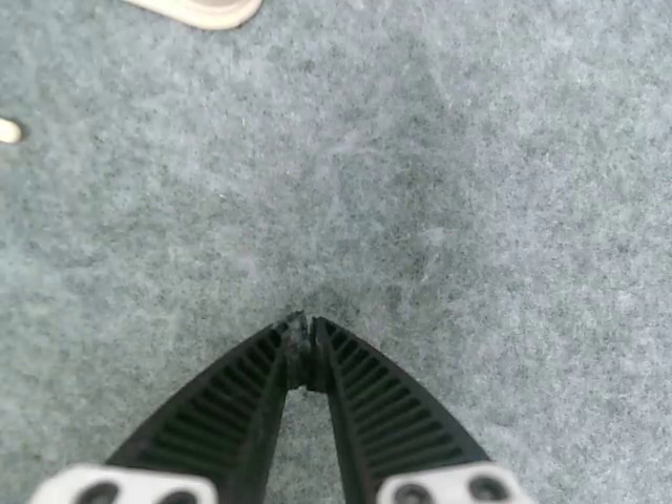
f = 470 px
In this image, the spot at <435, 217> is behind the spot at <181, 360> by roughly three centimetres.
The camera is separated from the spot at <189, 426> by nine centimetres.
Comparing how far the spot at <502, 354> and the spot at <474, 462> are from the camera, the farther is the spot at <502, 354>.
